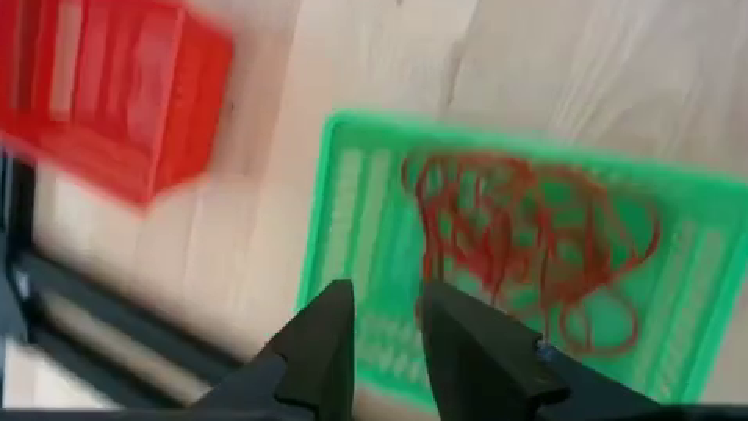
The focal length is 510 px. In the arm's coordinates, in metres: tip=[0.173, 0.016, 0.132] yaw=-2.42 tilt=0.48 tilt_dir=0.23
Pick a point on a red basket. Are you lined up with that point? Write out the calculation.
Red basket: at (110, 60)
Spot straight below the gripper: (485, 224)
Offset right in the image ≈ -0.242 m
Offset up in the image ≈ 0.096 m
Image right, in the arm's axes = (cos(yaw), sin(yaw)) = (cos(-2.42), sin(-2.42)) = (-0.751, -0.661)
Image up, in the arm's axes = (-sin(yaw), cos(yaw)) = (0.661, -0.751)
Move = offset right × image right + offset up × image up = -0.242 × (-0.751, -0.661) + 0.096 × (0.661, -0.751) = (0.245, 0.088) m
Target = tip + move = (0.173, 0.016) + (0.245, 0.088) = (0.418, 0.104) m
Distance to move = √(0.245² + 0.088²) = 0.260 m
Lined up (within 0.02 m)? 0.260 ≥ 0.02, so no
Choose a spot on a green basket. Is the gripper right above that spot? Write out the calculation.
Green basket: at (365, 238)
Spot straight below the gripper: (485, 224)
Offset right in the image ≈ -0.055 m
Offset up in the image ≈ -0.008 m
Image right, in the arm's axes = (cos(yaw), sin(yaw)) = (cos(-2.42), sin(-2.42)) = (-0.751, -0.661)
Image up, in the arm's axes = (-sin(yaw), cos(yaw)) = (0.661, -0.751)
Move = offset right × image right + offset up × image up = -0.055 × (-0.751, -0.661) + (-0.008) × (0.661, -0.751) = (0.036, 0.042) m
Target = tip + move = (0.173, 0.016) + (0.036, 0.042) = (0.209, 0.058) m
Distance to move = √(0.036² + 0.042²) = 0.055 m
Lined up (within 0.02 m)? 0.055 ≥ 0.02, so no
